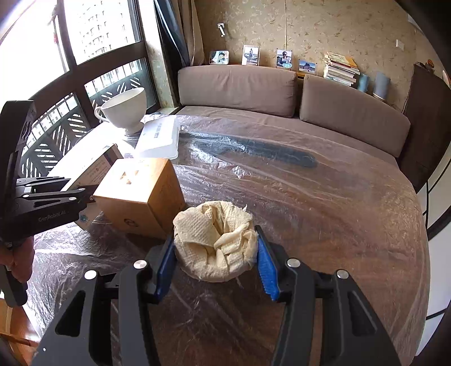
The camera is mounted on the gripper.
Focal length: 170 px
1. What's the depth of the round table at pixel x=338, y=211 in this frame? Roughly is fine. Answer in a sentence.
Looking through the camera, the round table is about 15 centimeters away.
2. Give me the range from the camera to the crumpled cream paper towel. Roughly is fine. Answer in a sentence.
The crumpled cream paper towel appears at a camera distance of 10 centimeters.
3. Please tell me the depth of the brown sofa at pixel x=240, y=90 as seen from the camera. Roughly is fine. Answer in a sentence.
In this image, the depth of the brown sofa is roughly 110 centimeters.
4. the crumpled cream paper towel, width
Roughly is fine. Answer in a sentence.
The crumpled cream paper towel measures 5 centimeters across.
